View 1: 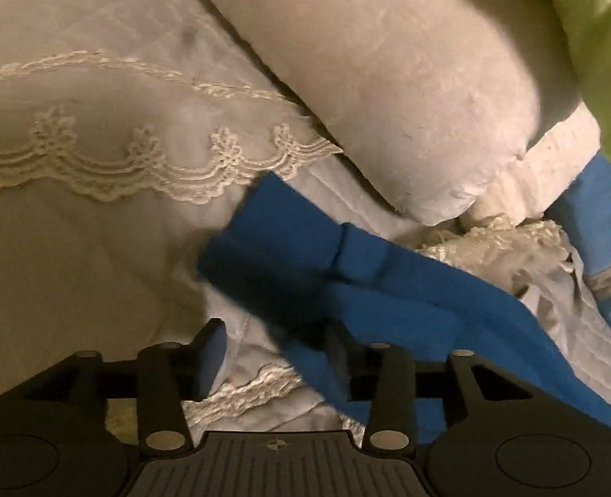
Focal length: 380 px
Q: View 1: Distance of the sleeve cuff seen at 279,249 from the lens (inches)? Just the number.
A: 7.3
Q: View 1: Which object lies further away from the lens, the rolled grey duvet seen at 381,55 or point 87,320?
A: rolled grey duvet seen at 381,55
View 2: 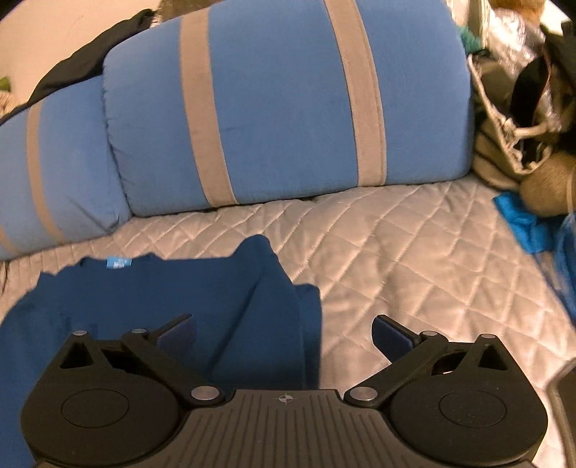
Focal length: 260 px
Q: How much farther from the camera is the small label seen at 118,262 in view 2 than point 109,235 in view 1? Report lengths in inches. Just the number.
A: 7.1
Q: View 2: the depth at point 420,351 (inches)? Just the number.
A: 2.9
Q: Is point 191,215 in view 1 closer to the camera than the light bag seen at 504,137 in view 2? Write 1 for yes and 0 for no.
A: 1
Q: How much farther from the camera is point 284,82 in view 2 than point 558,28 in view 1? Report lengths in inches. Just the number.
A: 5.7
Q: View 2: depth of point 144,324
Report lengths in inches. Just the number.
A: 10.1
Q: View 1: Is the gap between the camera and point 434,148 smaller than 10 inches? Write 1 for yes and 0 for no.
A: 1
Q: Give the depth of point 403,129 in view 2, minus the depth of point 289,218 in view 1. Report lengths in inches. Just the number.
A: 4.3
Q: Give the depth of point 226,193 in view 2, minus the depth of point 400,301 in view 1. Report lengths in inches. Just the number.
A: 7.1
